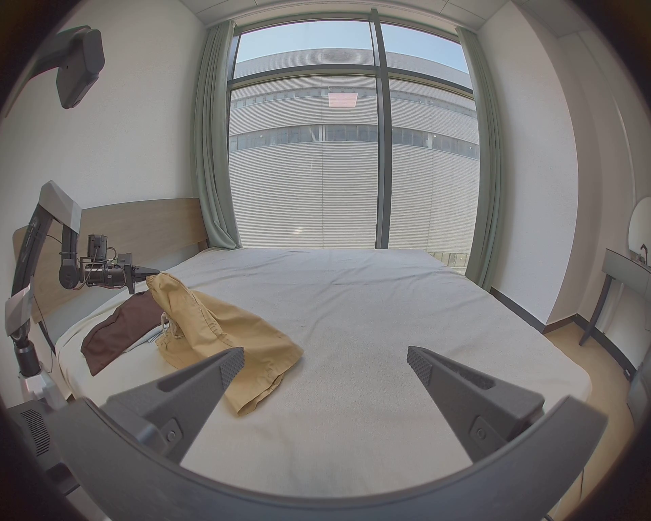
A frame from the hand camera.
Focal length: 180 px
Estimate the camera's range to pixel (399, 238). 144.7 cm
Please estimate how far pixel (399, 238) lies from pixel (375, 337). 117.4 cm
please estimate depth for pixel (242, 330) 40.3 cm
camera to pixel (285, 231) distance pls 156.6 cm
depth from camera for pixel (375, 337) 46.7 cm
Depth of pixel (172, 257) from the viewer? 106.4 cm
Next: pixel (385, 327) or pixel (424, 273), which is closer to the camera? pixel (385, 327)
